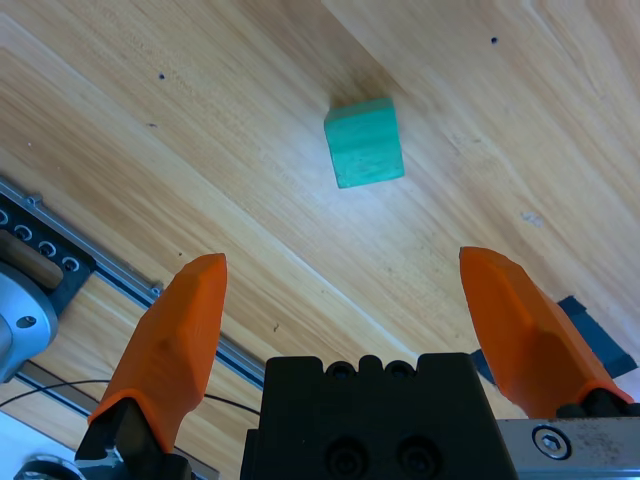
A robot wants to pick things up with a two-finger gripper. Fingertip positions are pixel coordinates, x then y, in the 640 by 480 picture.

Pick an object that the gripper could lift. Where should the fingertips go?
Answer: [[317, 147], [415, 127]]

